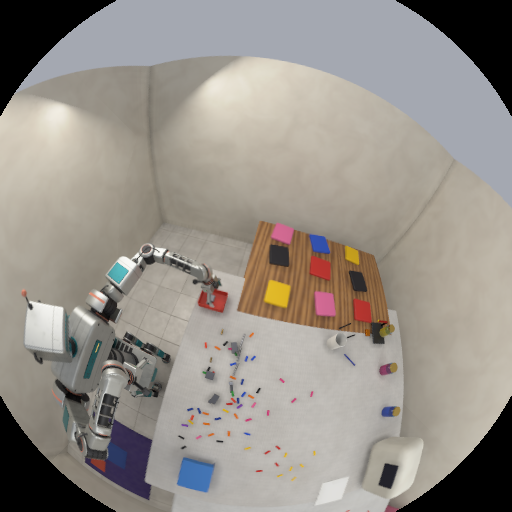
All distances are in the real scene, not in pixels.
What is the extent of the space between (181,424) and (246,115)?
2.426m

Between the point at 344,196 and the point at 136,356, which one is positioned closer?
the point at 136,356

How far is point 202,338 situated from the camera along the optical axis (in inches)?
39.42

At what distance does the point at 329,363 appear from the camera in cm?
100.2

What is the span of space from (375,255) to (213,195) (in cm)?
248.8

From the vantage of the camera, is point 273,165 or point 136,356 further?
point 273,165

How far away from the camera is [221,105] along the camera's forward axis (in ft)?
4.030

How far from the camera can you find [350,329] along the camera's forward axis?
119.1 cm

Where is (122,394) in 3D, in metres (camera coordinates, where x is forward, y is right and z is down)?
(1.014, -1.368, 1.419)

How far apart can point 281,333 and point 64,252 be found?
1918mm

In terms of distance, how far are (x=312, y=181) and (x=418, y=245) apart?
1.594 meters

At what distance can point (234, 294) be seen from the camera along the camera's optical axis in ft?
4.084

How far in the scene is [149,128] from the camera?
142.0 cm

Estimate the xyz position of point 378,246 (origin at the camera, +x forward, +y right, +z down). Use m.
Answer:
(2.125, 1.783, -0.138)

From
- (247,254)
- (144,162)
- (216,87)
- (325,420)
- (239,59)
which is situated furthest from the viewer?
(247,254)

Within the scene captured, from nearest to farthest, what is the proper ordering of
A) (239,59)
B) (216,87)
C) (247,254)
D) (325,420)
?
(325,420)
(239,59)
(216,87)
(247,254)

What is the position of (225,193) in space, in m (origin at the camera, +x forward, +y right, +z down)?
(2.025, -0.371, -0.761)

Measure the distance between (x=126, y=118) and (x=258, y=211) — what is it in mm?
1924

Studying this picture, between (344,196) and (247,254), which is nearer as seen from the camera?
(344,196)

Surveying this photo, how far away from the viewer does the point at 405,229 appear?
1.785 m

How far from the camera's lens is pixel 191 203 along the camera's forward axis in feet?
7.285

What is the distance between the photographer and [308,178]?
1.688 meters

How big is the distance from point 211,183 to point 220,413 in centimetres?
219.4
